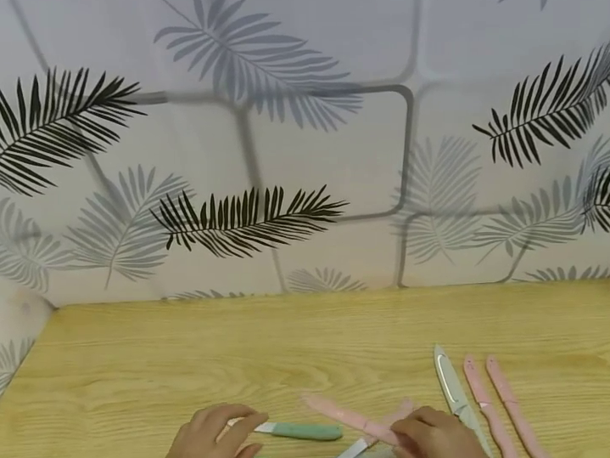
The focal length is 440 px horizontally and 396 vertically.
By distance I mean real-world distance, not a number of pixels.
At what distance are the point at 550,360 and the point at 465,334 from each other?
0.121m

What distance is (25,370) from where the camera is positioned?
67.2 cm

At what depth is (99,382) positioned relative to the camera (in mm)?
628

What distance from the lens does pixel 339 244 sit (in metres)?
0.647

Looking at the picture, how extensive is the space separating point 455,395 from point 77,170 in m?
0.576

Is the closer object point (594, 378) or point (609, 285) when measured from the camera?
point (594, 378)

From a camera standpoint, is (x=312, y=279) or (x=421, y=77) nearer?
(x=421, y=77)

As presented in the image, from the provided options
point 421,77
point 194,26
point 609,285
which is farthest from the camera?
point 609,285

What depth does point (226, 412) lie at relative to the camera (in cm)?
43.3

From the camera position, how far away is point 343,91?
0.485m

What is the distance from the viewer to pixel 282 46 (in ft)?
1.470

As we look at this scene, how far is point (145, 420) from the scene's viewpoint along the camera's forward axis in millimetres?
570

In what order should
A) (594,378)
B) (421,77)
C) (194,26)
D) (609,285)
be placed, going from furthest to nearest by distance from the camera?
(609,285) → (594,378) → (421,77) → (194,26)

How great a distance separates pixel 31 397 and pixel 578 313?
0.827 metres

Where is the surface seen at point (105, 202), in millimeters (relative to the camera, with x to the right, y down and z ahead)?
(-263, -38, 600)

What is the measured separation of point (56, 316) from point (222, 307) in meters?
0.277

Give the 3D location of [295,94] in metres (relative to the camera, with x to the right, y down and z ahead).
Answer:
(-0.009, -0.160, 0.483)

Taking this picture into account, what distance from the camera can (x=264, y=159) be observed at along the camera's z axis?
1.785 feet

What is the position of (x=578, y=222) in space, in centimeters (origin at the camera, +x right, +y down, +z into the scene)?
(37.6, -1.0, 58.1)

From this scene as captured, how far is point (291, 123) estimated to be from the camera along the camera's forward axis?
507 millimetres

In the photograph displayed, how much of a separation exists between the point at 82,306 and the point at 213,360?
0.275m

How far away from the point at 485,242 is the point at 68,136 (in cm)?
57.0

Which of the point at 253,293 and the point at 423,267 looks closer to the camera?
the point at 423,267
